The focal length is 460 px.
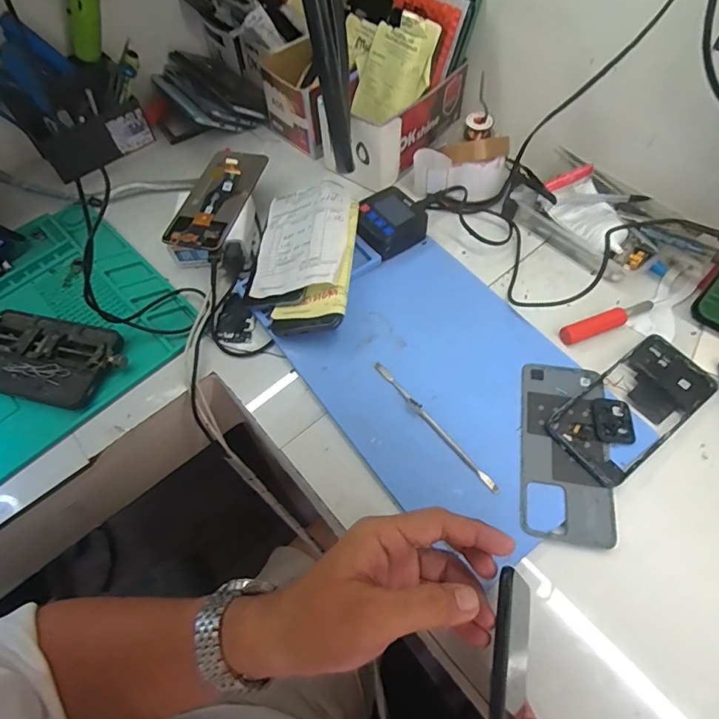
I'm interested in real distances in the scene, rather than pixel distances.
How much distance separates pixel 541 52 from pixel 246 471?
1.855ft

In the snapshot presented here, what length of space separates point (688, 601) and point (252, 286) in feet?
1.517

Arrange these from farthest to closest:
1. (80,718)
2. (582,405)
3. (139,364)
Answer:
(139,364), (582,405), (80,718)

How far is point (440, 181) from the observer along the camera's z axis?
54.9cm

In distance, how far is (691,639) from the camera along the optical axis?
32.8cm

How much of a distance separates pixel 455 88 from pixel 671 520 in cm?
53.5

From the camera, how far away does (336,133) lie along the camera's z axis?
16.05 inches

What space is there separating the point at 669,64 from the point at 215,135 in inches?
22.21

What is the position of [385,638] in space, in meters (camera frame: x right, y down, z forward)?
(0.014, 0.148, 0.239)

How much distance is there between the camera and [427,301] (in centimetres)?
49.5

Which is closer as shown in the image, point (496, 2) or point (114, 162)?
point (496, 2)

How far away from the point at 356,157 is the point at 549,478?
0.418 meters

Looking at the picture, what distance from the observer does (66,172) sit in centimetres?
62.0

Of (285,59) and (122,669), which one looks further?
(285,59)

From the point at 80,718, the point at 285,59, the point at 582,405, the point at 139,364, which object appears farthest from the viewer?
the point at 285,59

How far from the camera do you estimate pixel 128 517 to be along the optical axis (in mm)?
1113

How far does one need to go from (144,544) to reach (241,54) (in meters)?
1.076

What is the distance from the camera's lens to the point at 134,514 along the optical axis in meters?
1.115

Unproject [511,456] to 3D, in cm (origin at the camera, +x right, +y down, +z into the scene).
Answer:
(13.2, 8.5, 39.6)

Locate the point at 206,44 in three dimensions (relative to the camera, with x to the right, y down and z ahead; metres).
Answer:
(-0.236, -0.485, 0.716)

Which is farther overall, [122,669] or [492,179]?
[492,179]

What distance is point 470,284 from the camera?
0.509 m

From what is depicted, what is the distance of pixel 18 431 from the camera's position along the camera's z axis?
0.439 metres
